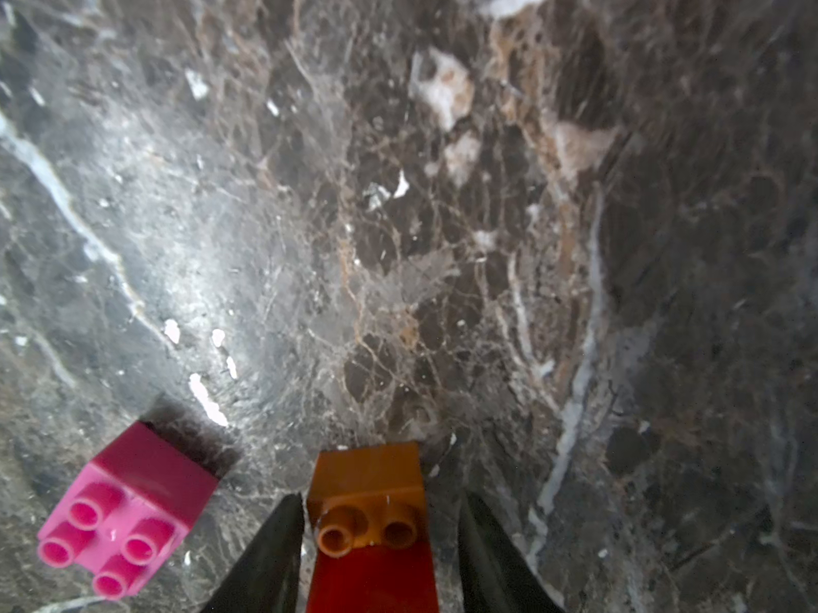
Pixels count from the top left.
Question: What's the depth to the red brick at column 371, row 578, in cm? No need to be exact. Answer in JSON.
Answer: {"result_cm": 9}

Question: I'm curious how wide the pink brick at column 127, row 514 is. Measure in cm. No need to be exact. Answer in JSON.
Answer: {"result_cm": 3}

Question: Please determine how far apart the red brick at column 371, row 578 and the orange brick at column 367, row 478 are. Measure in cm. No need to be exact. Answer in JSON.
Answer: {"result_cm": 2}

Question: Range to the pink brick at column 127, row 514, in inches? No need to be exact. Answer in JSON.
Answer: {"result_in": 4}

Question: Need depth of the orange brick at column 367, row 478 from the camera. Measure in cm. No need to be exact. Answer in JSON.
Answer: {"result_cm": 10}

